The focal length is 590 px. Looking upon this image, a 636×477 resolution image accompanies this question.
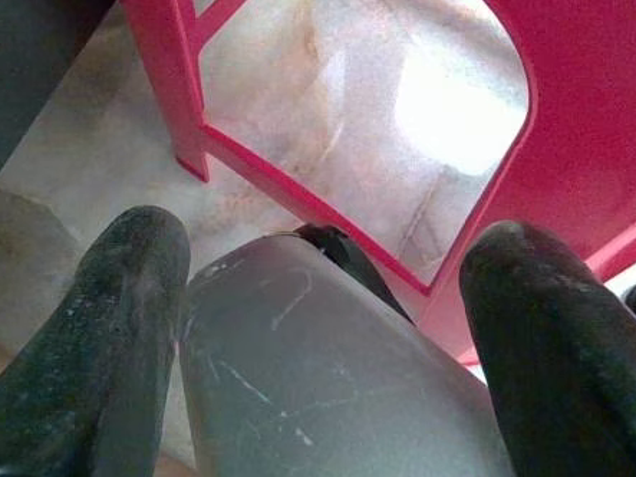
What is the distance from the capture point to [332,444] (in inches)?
3.92

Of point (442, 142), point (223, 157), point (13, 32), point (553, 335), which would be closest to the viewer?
point (553, 335)

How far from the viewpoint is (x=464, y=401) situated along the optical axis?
0.345ft

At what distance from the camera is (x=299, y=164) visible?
60.9cm

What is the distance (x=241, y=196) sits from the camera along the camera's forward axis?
1.961ft

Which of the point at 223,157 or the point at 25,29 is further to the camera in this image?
the point at 223,157

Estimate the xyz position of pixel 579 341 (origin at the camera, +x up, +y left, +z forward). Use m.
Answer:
(-0.012, -0.030, 0.068)

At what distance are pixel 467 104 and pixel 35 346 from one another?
597mm

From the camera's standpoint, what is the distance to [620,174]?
17.7 centimetres

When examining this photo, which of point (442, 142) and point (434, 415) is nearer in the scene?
point (434, 415)

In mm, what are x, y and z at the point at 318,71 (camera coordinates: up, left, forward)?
(181, 1, 625)

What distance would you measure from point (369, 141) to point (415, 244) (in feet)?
0.387

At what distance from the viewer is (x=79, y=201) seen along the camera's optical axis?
611mm

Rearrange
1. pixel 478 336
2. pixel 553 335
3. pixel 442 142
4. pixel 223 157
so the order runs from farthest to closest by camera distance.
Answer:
pixel 442 142, pixel 223 157, pixel 478 336, pixel 553 335

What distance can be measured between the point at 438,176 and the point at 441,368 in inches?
19.71

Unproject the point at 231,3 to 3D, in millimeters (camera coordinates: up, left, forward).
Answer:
(217, 80, 528)

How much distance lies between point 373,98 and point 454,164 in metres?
0.110

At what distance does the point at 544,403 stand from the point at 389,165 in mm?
540

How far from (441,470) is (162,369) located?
4.6 centimetres

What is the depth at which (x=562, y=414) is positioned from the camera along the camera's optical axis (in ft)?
0.231

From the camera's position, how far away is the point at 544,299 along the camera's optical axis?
7.6 centimetres

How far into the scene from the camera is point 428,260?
1.918 ft

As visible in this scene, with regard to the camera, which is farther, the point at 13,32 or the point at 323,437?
the point at 13,32
